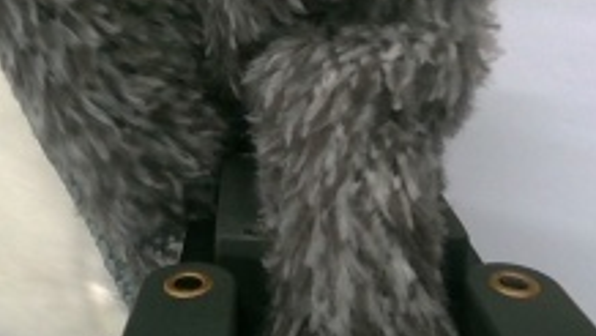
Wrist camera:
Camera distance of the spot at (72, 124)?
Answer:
Roughly 88 millimetres.
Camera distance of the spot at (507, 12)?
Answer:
Roughly 236 millimetres.
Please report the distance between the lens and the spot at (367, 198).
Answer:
Roughly 71 millimetres.
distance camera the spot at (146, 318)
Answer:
Roughly 67 millimetres.
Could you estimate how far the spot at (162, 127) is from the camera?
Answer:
Roughly 91 millimetres.
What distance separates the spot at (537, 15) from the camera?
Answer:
Roughly 231 millimetres.
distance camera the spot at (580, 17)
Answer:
Roughly 226 millimetres.
